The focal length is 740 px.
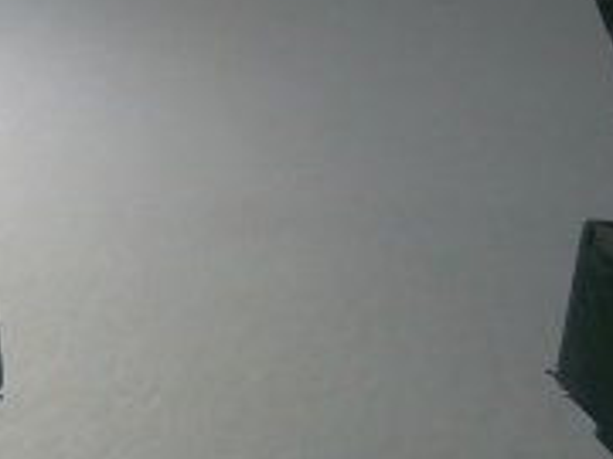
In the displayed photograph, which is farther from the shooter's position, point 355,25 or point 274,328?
point 355,25

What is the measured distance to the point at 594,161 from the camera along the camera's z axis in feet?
0.584

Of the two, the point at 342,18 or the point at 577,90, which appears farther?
the point at 342,18

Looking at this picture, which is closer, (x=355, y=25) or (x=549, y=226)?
(x=549, y=226)

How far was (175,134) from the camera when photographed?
185mm

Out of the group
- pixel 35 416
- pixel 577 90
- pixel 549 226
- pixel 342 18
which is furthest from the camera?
pixel 342 18

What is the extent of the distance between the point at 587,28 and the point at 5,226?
0.523ft

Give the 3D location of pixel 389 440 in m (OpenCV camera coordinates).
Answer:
(0.015, 0.038, 0.134)

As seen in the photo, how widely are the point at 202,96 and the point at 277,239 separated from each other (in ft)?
0.172

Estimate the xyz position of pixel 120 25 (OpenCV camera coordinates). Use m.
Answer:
(-0.055, -0.060, 0.215)

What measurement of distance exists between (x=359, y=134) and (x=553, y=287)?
0.059m

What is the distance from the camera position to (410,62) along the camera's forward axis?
0.202m

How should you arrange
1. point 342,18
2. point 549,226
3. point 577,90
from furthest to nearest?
point 342,18 → point 577,90 → point 549,226

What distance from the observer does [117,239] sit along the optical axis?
0.539 feet

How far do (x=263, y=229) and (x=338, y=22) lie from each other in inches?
3.05

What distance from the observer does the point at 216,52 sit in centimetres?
20.6

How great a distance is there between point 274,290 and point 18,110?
0.091 metres

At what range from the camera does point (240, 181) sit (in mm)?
175

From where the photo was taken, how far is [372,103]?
192mm

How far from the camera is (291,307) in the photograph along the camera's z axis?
152 millimetres

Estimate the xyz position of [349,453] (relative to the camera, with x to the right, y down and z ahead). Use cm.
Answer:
(0.7, 4.0, 13.3)

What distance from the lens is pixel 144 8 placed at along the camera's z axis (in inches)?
8.66

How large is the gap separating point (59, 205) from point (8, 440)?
0.194 feet
